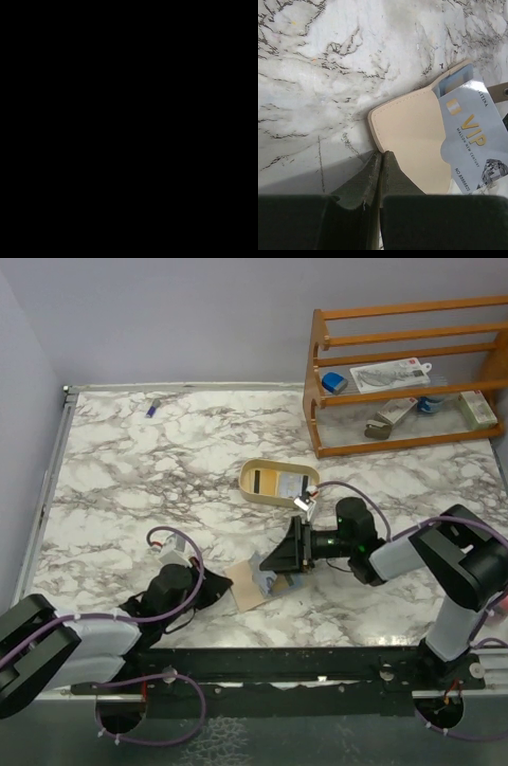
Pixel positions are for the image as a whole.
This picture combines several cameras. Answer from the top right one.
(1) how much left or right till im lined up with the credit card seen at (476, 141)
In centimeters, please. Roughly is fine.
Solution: right 7 centimeters
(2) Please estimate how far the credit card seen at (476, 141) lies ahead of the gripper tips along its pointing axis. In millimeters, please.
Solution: about 23 millimeters
